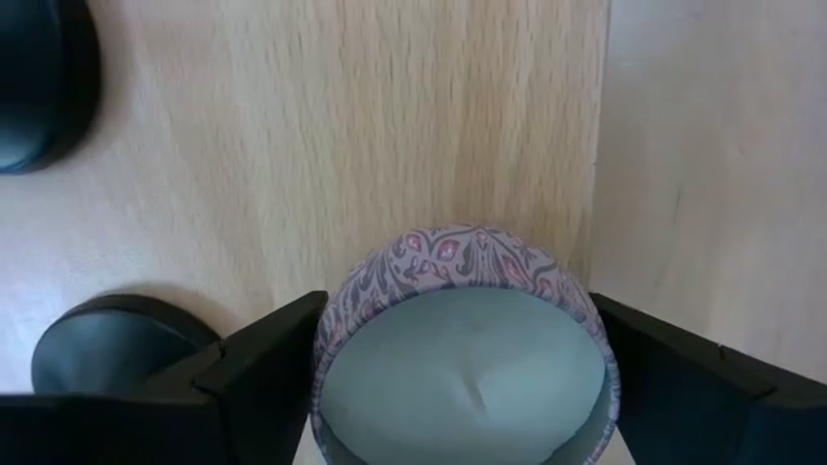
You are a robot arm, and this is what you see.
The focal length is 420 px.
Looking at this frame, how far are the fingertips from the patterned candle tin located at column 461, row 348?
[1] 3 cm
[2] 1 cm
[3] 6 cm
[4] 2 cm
[1]
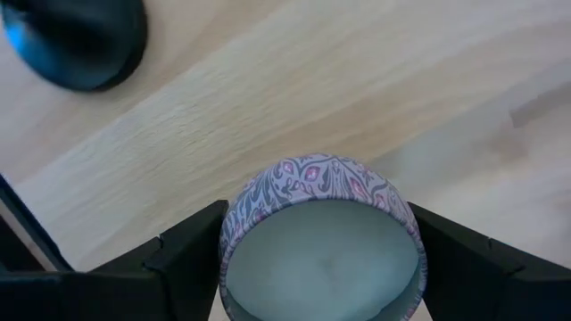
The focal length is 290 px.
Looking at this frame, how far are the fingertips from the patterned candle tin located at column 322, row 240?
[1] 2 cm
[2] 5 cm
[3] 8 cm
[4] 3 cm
[4]
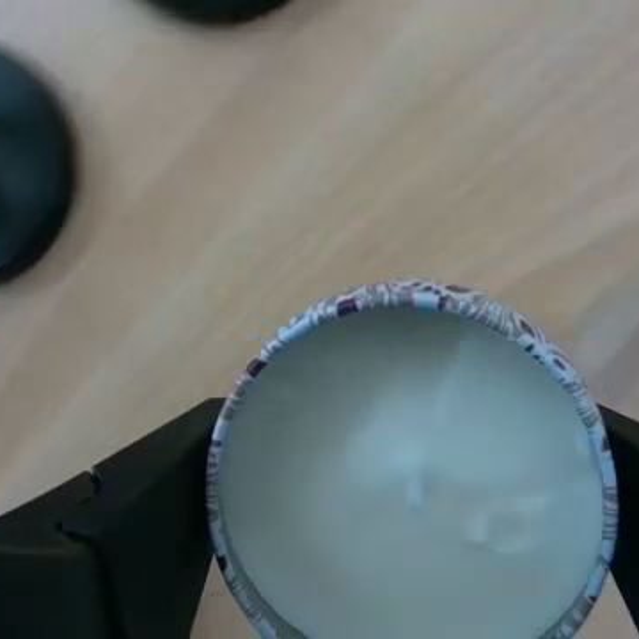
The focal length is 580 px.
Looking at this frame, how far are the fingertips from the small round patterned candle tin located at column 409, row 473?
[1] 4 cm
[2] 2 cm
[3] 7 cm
[2]
